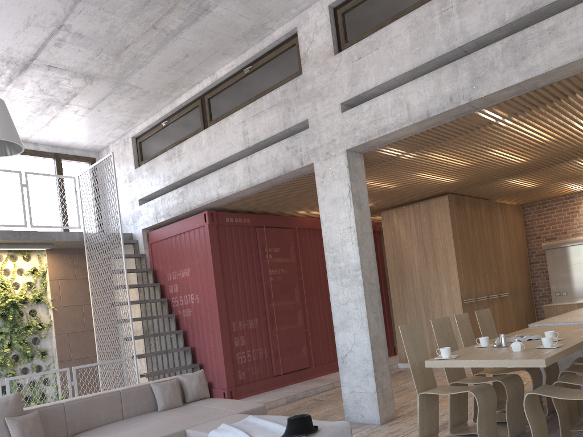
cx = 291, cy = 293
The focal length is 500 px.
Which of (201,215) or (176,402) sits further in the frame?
(201,215)

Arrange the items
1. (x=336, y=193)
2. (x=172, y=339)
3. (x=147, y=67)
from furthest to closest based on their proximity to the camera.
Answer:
(x=172, y=339), (x=147, y=67), (x=336, y=193)

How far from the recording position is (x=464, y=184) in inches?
343

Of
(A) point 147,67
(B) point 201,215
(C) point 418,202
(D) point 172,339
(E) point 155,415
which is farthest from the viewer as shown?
(C) point 418,202

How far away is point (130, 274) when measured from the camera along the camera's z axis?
9.68 meters

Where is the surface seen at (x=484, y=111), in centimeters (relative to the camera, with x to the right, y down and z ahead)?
(199, -188, 516)

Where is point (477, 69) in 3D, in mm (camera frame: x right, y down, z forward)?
(1774, -2132, 4750)

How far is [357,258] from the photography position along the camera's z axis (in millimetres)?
5875

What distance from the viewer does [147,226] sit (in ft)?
30.0

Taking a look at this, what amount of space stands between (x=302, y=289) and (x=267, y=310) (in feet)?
3.40

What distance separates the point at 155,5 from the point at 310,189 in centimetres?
318

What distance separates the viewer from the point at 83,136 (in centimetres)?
933

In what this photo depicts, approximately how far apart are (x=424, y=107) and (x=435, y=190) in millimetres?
3976

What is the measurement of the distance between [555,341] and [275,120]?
4.33m

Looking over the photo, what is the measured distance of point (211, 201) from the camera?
7.75 metres

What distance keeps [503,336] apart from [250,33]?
16.2 feet

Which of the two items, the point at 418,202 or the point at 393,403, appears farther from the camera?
the point at 418,202

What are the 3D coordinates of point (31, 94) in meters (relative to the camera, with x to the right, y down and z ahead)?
(-3.91, -2.99, 7.49)

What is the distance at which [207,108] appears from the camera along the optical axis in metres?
7.79

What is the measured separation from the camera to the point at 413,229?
972 centimetres

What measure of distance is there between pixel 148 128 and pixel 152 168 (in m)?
0.78

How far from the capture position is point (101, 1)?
5558 millimetres
